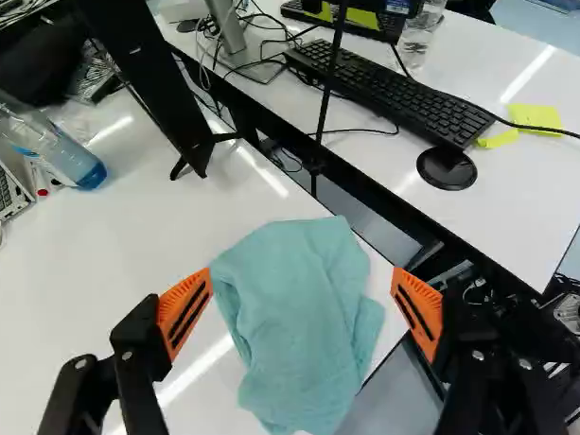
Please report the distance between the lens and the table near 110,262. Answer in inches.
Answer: 13.8 in.
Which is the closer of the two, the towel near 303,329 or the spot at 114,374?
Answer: The spot at 114,374.
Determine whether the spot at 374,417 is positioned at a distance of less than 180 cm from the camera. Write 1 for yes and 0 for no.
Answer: 1
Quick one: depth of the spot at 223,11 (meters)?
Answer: 0.509 m.
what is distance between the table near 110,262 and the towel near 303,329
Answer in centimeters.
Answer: 31.8 cm.
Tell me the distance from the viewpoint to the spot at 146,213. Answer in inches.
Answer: 15.4 in.
